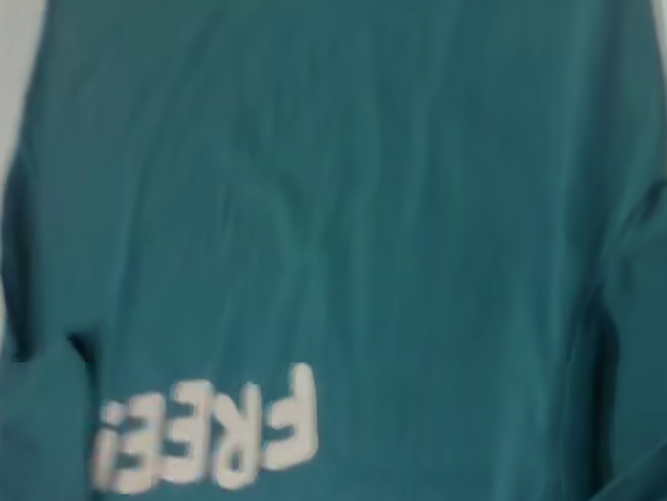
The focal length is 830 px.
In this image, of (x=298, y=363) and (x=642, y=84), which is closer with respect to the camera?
(x=642, y=84)

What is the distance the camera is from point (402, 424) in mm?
349

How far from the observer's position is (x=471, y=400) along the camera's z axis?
32.9 centimetres

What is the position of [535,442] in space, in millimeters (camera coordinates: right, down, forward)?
(71, 68, 292)

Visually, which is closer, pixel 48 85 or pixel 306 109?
pixel 306 109

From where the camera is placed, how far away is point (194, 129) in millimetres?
534

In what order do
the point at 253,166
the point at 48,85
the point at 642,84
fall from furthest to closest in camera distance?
the point at 48,85 → the point at 253,166 → the point at 642,84

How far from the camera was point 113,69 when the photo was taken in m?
0.638

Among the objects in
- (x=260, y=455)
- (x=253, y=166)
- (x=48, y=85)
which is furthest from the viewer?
(x=48, y=85)

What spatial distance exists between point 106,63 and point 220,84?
0.538 feet

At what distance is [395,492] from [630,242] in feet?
0.450

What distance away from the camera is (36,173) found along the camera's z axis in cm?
67.3

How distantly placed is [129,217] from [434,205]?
0.255 metres

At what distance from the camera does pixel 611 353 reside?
0.965 ft

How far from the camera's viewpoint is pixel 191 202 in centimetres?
51.0

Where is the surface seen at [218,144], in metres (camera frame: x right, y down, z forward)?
(-0.070, -0.064, 0.509)

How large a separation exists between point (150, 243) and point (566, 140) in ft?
0.945

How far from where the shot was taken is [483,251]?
0.346 metres

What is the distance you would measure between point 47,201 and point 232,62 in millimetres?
211

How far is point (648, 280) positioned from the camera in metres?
0.292

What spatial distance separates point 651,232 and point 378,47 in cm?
19.4

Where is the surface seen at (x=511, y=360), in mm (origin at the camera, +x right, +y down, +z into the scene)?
(69, 42, 319)

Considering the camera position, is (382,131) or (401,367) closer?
(401,367)
